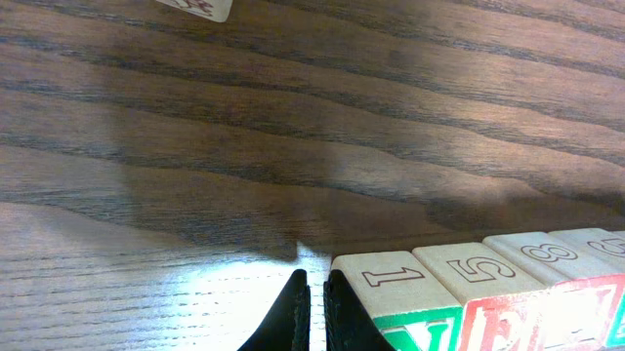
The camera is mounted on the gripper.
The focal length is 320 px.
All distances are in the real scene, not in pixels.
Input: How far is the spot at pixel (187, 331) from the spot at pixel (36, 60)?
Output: Approximately 86 mm.
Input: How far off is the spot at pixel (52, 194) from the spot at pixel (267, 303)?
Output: Approximately 69 mm.
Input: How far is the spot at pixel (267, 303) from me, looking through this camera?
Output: Approximately 107 mm.
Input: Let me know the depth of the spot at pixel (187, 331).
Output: Approximately 102 mm.
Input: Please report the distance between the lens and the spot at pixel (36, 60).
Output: Approximately 73 mm.
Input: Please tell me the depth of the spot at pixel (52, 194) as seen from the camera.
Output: Approximately 82 mm.
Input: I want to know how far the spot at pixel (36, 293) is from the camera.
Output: Approximately 88 mm.
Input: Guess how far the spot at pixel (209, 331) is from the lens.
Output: Approximately 105 mm.
